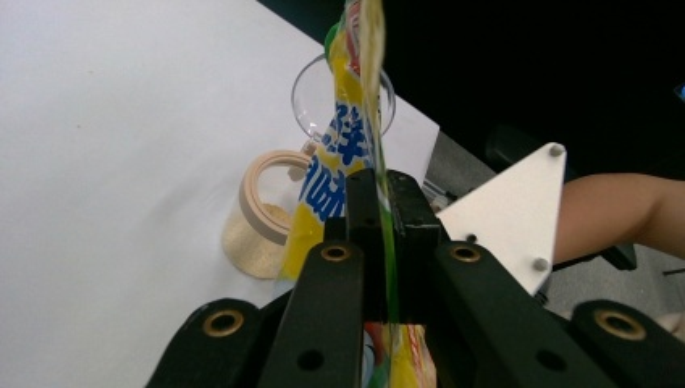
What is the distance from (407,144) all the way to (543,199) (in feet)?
1.22

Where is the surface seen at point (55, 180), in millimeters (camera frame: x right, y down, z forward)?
(-236, -12, 286)

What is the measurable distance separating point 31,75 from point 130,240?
0.19 m

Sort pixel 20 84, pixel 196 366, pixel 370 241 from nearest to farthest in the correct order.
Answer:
pixel 196 366
pixel 370 241
pixel 20 84

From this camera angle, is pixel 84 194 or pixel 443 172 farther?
pixel 443 172

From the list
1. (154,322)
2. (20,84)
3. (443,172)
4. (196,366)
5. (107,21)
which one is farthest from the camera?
(443,172)

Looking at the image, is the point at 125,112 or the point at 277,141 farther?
the point at 277,141

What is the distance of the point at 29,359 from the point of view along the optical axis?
22.5 centimetres

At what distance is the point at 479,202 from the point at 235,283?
230 mm

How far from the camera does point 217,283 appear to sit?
30.2cm

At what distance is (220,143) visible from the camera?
37.6 centimetres

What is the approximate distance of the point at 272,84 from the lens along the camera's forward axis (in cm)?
45.8

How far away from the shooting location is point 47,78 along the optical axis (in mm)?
328

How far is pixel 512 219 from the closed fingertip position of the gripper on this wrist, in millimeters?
78

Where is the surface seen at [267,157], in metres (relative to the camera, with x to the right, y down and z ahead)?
(-0.059, -0.029, 0.276)

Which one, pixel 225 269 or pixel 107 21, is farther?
pixel 107 21

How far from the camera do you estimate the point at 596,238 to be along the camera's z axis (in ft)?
1.13

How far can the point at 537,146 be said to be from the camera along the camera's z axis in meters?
0.48

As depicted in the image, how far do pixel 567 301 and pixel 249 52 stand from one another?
1.71m

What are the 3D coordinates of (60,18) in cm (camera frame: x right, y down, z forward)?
(-29.7, -18.5, 36.7)

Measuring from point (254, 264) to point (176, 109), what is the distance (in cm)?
19.1

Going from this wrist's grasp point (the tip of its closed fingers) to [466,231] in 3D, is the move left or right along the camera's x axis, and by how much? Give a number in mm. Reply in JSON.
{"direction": "right", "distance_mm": 45}

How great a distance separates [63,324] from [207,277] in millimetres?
99

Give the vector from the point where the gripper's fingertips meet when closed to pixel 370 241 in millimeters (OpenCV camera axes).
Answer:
(-3, 9, -30)

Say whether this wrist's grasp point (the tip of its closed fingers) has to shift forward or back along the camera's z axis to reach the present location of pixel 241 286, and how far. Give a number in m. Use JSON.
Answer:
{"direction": "forward", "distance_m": 0.198}

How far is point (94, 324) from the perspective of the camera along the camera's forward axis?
9.83 inches

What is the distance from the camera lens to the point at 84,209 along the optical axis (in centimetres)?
28.4
